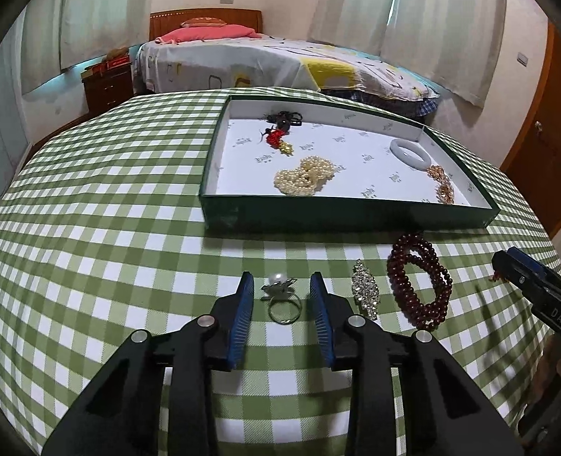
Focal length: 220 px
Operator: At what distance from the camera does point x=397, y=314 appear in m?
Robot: 0.128 meters.
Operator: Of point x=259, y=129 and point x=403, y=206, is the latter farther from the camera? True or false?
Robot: False.
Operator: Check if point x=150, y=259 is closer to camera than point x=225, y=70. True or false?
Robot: True.
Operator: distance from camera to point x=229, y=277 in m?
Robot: 0.135 meters.
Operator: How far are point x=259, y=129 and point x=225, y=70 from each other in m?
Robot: 0.564 meters.
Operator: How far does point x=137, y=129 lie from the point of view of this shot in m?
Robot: 0.253 meters.
